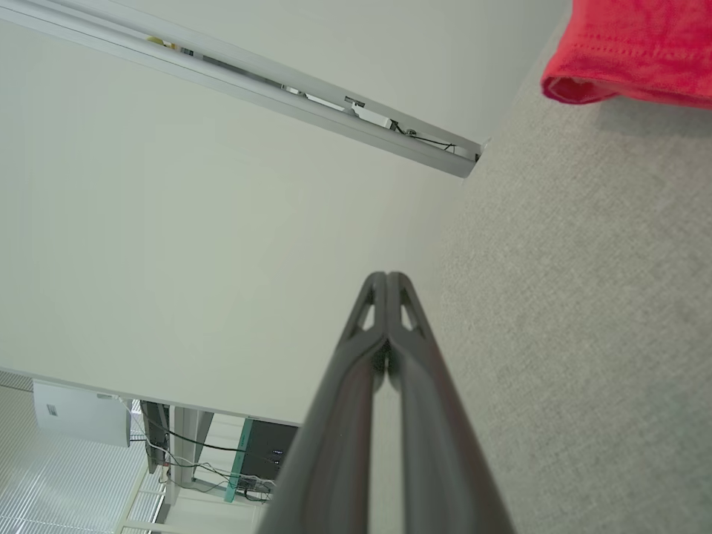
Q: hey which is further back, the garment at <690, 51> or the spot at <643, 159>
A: The spot at <643, 159>.
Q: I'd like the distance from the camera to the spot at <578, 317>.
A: 16.7 centimetres.
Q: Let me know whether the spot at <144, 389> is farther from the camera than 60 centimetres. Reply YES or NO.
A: YES.
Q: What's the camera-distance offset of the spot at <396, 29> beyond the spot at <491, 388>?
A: 32.5 centimetres.
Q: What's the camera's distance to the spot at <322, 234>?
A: 78.9 centimetres.
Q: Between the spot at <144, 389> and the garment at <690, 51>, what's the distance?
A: 138.3 centimetres.
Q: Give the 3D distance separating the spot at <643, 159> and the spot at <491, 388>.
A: 15.0 centimetres.
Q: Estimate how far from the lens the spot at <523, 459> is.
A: 17.9 centimetres.
